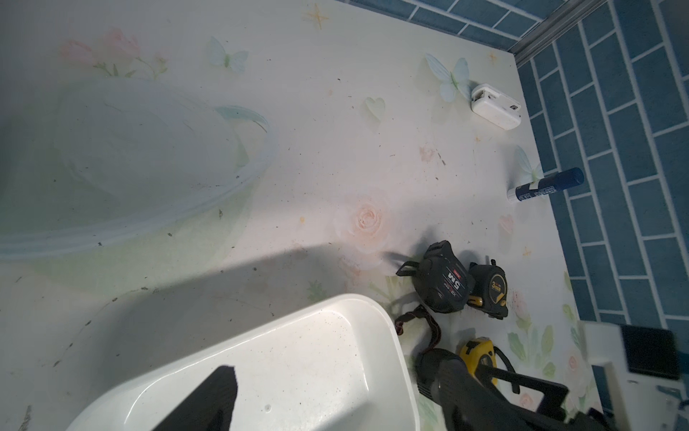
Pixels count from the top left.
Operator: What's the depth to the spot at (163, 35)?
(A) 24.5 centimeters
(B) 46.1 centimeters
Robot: (A) 24.5 centimeters
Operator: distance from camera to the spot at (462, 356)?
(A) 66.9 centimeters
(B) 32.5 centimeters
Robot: (B) 32.5 centimeters
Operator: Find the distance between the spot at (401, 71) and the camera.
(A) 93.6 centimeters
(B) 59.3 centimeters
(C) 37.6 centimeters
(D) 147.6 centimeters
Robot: (C) 37.6 centimeters
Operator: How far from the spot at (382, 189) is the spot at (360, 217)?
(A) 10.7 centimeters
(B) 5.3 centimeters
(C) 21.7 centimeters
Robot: (B) 5.3 centimeters
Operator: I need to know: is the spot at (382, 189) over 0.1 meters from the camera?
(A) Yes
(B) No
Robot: (A) Yes
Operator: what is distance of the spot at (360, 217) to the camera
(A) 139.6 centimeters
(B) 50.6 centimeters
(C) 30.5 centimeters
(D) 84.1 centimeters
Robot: (C) 30.5 centimeters
